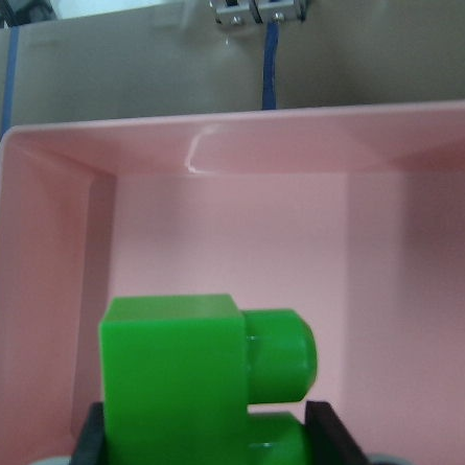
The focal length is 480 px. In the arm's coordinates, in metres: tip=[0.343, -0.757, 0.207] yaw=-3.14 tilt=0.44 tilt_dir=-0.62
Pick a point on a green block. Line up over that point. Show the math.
Green block: at (184, 359)
Spot straight below the gripper: (210, 429)
Offset right in the image ~ 0.005 m (measured parallel to the ground, though from here the point appears left of the landing spot)
Offset up in the image ~ 0.025 m
Image right, in the arm's axes = (cos(yaw), sin(yaw)) = (cos(-3.14), sin(-3.14)) = (-1.000, -0.002)
Image up, in the arm's axes = (-sin(yaw), cos(yaw)) = (0.002, -1.000)
Move = offset right * image right + offset up * image up = 0.005 * (-1.000, -0.002) + 0.025 * (0.002, -1.000) = (-0.005, -0.025) m
Goal = tip + move = (0.343, -0.757) + (-0.005, -0.025) = (0.338, -0.782) m
Distance to move = sqrt((-0.005)**2 + (-0.025)**2) = 0.025 m
Lined up to begin with (within 0.02 m)? 0.025 >= 0.02, so no
